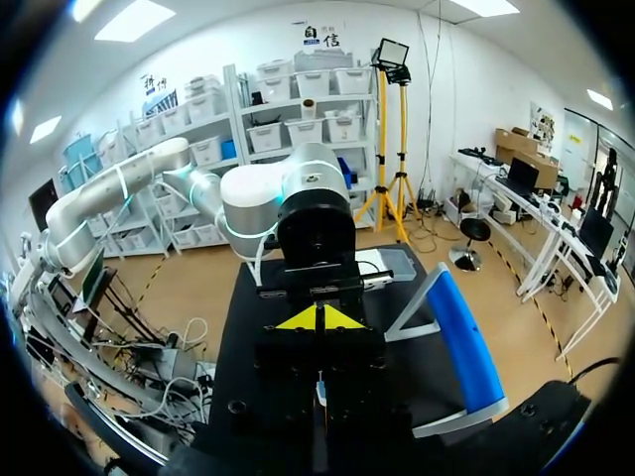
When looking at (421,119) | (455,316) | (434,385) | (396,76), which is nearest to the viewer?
(455,316)

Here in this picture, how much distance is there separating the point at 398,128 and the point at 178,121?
2287 millimetres

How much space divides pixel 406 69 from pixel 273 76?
1.116 meters

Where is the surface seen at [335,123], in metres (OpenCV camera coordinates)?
(0.112, -0.887, 1.528)

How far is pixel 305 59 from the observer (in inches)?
62.10

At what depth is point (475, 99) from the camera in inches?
70.23

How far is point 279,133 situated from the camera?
5.221ft

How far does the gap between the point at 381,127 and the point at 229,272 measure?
1883mm

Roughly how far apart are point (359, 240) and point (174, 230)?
2.147 m

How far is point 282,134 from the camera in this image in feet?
5.523

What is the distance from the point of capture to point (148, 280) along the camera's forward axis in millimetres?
1808

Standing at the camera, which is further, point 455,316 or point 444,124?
point 444,124

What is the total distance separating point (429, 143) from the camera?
6.940ft

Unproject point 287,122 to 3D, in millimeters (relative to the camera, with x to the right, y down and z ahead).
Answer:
(-277, -884, 1493)

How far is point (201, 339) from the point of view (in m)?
1.255

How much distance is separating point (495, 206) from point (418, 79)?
1.927m

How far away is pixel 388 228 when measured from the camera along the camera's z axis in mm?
2256

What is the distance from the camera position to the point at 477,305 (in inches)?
49.85

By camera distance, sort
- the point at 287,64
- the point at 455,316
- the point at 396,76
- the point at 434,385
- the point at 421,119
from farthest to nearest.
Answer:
1. the point at 421,119
2. the point at 396,76
3. the point at 287,64
4. the point at 434,385
5. the point at 455,316

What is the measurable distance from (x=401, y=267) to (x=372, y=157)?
68.52 inches

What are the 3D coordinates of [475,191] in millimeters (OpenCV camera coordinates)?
(2110, -566, 2267)

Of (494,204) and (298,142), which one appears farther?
(494,204)
